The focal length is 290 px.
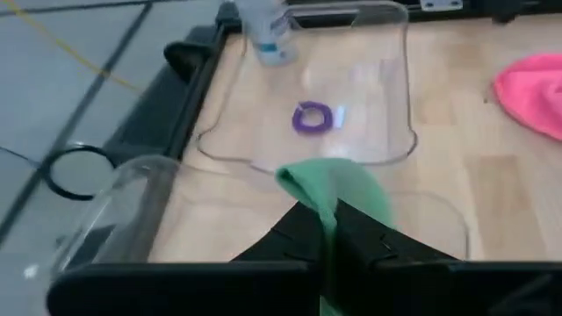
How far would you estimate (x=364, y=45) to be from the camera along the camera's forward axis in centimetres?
39.7

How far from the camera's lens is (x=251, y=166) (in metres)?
0.322

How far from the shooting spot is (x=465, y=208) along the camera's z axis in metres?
0.256

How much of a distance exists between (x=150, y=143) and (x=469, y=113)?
37.9 cm

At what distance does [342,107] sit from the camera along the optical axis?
34.4 cm

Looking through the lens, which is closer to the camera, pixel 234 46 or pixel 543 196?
pixel 543 196

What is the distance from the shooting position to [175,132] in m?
0.364

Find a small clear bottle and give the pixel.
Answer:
[267,35]

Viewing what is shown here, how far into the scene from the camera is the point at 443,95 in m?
0.328

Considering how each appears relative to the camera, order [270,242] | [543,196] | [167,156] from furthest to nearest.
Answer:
[167,156] → [543,196] → [270,242]

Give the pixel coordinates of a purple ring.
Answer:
(313, 118)

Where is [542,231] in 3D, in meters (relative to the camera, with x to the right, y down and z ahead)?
(0.217, 0.059, 0.236)

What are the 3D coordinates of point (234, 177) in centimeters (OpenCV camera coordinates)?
(-5.5, 1.8, 31.8)

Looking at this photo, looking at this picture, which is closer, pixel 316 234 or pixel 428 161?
pixel 316 234

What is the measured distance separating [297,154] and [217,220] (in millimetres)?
111

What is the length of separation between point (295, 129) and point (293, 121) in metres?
0.012

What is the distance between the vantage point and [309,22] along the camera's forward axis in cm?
43.6

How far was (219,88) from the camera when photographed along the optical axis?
40.0 centimetres

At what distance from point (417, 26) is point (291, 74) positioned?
19.3cm
